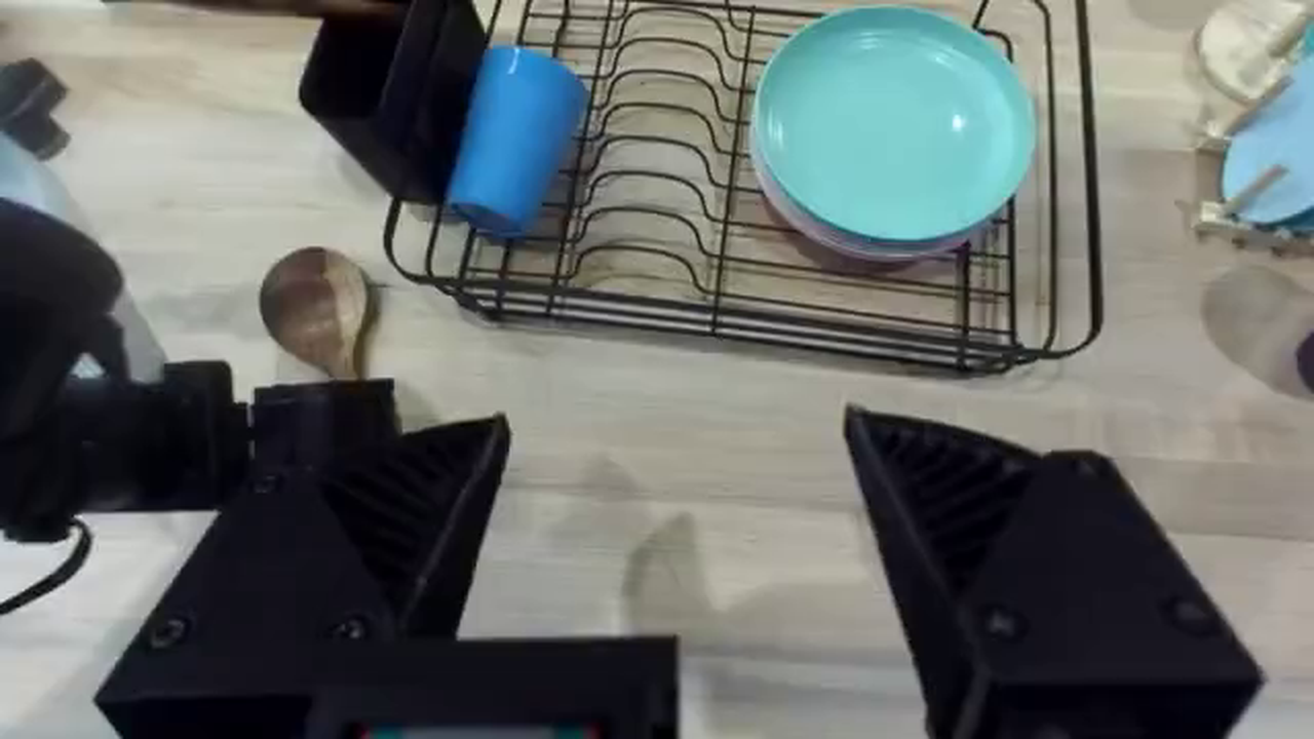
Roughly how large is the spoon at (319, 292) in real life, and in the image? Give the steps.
Physical size ≈ 7.7 cm
Endpoints: (303, 361), (329, 251)
Size in pixels = √((329 − 303)² + (361 − 251)²) = 113 px
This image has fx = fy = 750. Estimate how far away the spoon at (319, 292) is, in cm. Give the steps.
Distance from the camera = focal length × physical size ÷ size in pixels = 750 × 7.7 ÷ 113 = 51.1 cm
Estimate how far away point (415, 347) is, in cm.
50.5
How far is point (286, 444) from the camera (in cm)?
34.1
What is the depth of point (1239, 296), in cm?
49.9
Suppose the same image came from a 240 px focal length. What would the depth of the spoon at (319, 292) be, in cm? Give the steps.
Distance from the camera = focal length × physical size ÷ size in pixels = 240 × 7.7 ÷ 113 = 16.4 cm
